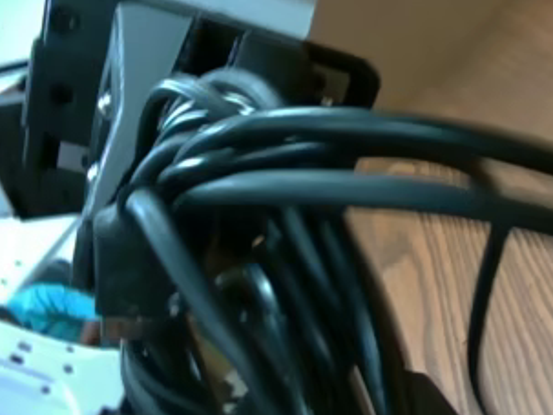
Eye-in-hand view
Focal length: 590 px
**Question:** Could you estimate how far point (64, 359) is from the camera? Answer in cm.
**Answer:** approx. 38.4cm

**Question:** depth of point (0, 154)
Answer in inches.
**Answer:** approx. 10.3in

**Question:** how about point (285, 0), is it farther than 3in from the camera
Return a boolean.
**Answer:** true

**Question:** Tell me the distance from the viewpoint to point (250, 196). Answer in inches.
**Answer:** approx. 3.4in

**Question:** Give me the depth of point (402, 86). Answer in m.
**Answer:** approx. 0.832m

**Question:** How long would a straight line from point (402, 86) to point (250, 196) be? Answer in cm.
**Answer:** approx. 78.8cm

